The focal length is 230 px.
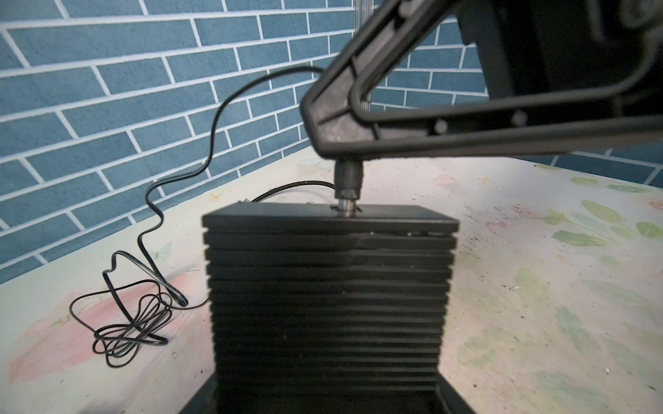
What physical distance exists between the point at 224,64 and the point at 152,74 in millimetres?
122

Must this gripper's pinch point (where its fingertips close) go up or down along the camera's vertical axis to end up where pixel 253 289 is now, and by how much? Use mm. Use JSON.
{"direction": "up", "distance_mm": 36}

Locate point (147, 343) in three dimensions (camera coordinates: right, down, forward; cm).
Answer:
(-17.5, 10.9, 23.2)

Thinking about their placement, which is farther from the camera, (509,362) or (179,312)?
(179,312)

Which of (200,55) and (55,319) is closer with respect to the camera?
(55,319)

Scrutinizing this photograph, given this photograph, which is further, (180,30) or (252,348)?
(180,30)

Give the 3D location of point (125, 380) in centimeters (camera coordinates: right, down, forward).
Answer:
(-17.9, 13.0, 21.0)

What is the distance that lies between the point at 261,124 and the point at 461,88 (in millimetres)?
461

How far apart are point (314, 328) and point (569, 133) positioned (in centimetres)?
6.7

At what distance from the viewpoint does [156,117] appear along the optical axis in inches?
15.56

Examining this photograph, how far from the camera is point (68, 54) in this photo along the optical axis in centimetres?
30.8

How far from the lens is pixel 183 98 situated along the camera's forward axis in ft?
1.347

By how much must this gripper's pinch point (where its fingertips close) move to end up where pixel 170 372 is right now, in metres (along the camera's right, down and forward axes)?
(-0.137, 0.073, 0.116)

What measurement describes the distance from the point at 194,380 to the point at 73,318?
188 mm

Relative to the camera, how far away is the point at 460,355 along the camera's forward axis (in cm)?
19.8

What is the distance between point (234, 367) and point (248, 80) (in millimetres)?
531

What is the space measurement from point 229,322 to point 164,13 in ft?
1.602

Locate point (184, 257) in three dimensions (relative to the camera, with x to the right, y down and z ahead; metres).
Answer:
(-0.192, 0.041, 0.323)

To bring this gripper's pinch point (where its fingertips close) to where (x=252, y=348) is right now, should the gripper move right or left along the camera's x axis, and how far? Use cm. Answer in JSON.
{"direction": "left", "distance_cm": 1.8}

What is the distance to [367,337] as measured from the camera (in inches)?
2.40

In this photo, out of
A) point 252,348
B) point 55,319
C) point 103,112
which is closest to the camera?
point 252,348

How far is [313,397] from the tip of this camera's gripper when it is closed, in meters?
0.029

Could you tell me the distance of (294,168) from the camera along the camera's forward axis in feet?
1.653

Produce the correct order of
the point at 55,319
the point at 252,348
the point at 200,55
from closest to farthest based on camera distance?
the point at 252,348
the point at 55,319
the point at 200,55

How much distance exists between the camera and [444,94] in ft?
1.815

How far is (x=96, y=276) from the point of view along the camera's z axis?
0.313m

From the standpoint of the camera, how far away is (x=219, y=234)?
5.5 cm
